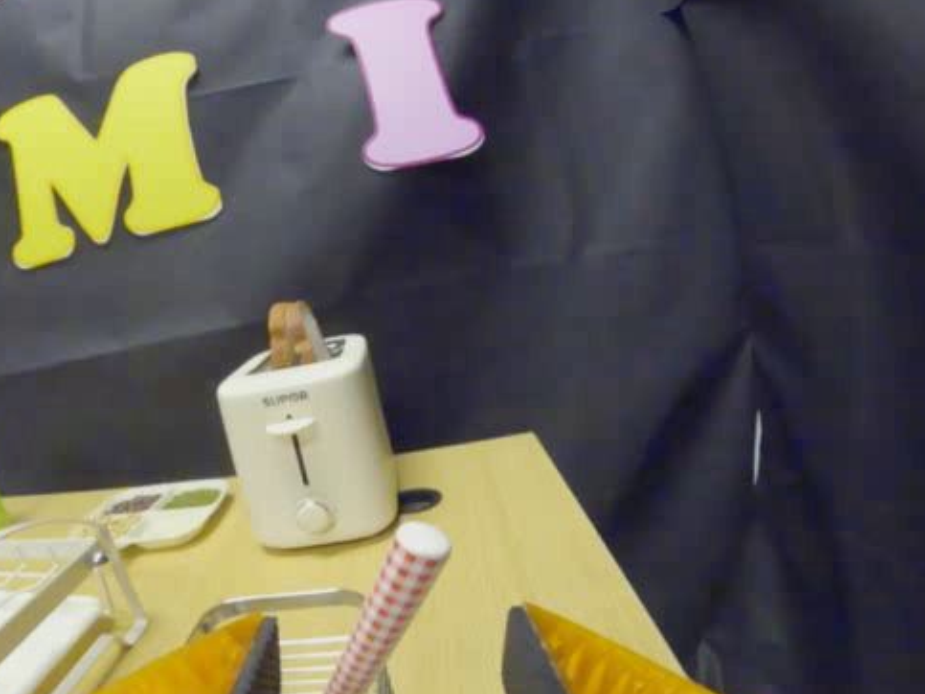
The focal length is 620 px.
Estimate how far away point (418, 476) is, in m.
0.63
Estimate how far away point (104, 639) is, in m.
0.34
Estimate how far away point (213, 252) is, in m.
0.76
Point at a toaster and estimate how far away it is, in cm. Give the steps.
Pixel: (309, 443)
Edges: (231, 460), (386, 423)
Apparent size = √((386 - 231)² + (460 - 423)²) = 159 px
True size ≈ 13.0 cm
Distance from the camera = focal length · true size / apparent size = 620 · 13.0 / 159 = 50.7 cm
